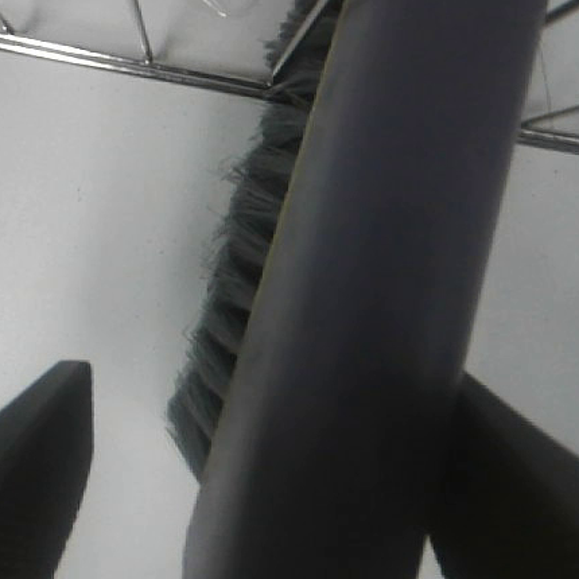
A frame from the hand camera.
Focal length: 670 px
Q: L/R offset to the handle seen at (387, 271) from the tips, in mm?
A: right 19 mm
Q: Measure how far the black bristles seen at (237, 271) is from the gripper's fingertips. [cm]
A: 7.8 cm
